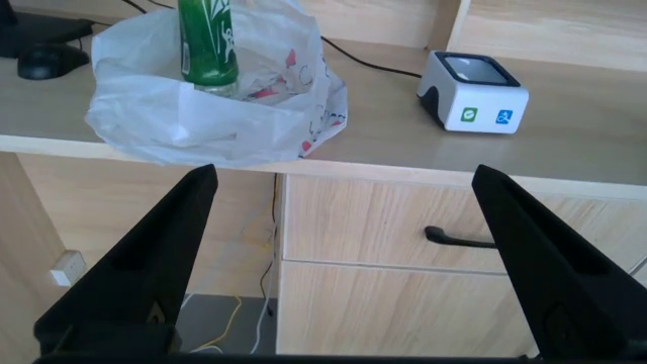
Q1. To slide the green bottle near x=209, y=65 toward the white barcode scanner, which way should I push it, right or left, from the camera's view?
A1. Right.

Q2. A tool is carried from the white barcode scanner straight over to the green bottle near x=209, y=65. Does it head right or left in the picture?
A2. Left.

